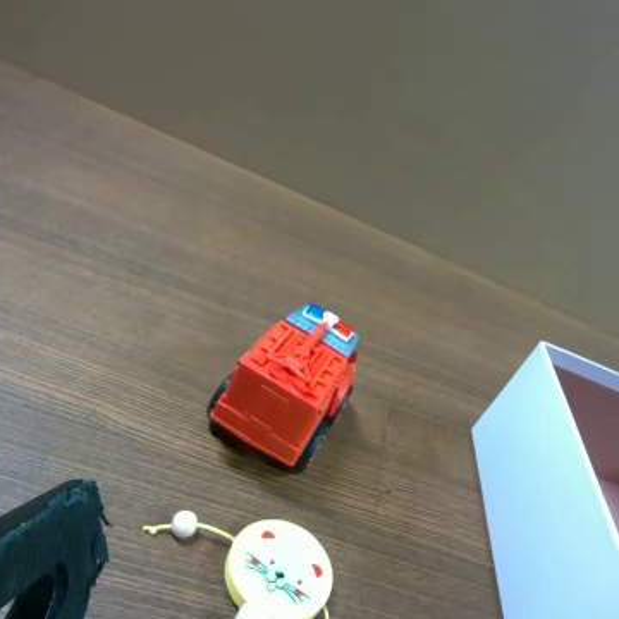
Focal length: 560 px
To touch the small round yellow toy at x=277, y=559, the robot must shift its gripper 4 cm to the left, 14 cm down and 11 cm forward.
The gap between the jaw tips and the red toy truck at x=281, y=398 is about 18 cm.
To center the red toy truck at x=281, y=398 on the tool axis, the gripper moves 4 cm to the left and 8 cm down.
